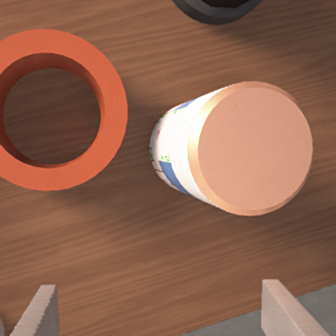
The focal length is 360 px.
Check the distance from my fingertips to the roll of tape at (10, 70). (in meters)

0.186 m.

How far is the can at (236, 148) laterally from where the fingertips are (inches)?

1.8 in right.

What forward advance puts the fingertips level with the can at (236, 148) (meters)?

0.071 m.

